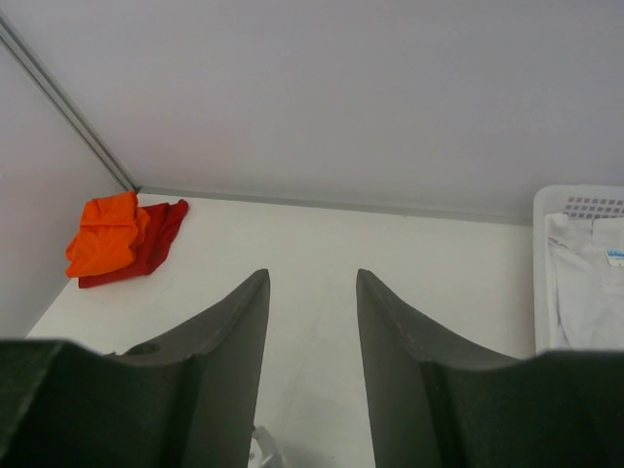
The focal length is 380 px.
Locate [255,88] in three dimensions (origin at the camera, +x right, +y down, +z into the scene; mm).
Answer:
(-99, -261, 657)

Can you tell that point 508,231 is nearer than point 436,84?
No

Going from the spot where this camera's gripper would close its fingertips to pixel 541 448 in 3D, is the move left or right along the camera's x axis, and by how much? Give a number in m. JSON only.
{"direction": "right", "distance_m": 0.023}

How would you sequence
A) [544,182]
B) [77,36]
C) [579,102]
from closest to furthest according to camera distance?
[579,102]
[544,182]
[77,36]

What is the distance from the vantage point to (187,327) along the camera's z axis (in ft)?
0.297

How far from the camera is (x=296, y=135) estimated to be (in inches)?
28.00

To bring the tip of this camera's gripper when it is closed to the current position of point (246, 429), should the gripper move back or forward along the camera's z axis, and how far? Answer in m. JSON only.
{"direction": "back", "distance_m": 0.042}

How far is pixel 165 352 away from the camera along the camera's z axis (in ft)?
0.234

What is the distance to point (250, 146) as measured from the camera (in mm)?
777

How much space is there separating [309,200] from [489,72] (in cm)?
43.4

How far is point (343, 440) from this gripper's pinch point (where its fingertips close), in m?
0.453

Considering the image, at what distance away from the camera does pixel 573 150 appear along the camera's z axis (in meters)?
0.563

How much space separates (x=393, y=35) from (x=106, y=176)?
80.6 cm

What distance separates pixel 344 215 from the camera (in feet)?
2.577

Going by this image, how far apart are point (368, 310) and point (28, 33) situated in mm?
927

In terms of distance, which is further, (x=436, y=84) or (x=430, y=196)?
(x=430, y=196)

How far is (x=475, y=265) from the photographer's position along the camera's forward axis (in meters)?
0.643

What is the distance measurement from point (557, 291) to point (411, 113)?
0.333 m

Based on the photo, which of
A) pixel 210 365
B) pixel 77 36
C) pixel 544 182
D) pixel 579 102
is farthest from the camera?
pixel 77 36

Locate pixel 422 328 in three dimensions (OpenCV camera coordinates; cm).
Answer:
(2.6, 2.1, 8.9)

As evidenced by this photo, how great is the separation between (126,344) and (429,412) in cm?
76.1

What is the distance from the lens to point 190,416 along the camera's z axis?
0.201 feet

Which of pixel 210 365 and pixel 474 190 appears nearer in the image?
pixel 210 365

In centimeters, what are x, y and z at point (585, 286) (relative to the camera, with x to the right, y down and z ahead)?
(37.5, 6.5, 51.8)

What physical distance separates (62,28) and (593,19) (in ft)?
2.735

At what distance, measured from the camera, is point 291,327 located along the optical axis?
0.649m

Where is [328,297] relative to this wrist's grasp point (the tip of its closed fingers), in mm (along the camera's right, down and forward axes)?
(27, 86, 519)
